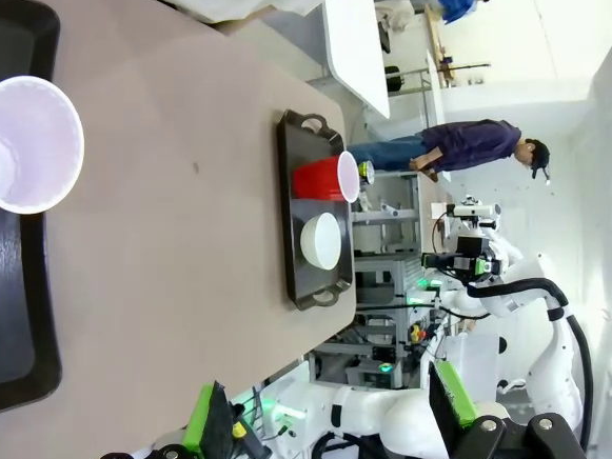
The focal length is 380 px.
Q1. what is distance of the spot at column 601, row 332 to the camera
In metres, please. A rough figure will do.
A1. 3.5 m.

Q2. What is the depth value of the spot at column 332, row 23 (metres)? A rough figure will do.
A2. 1.2 m.

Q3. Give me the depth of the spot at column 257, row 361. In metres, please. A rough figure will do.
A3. 0.7 m.

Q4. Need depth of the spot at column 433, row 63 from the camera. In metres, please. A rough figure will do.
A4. 4.1 m.

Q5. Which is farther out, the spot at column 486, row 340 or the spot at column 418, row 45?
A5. The spot at column 418, row 45.

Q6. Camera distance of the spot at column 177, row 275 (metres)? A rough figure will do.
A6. 0.5 m.

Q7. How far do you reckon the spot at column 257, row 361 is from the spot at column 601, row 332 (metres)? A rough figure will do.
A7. 4.8 m.

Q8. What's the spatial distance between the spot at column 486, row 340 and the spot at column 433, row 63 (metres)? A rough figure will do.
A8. 3.2 m.

